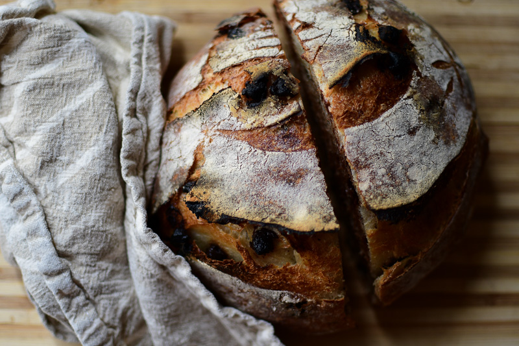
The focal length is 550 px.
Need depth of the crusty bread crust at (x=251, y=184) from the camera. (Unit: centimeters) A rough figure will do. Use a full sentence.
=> The crusty bread crust at (x=251, y=184) appears at a camera distance of 33 cm.
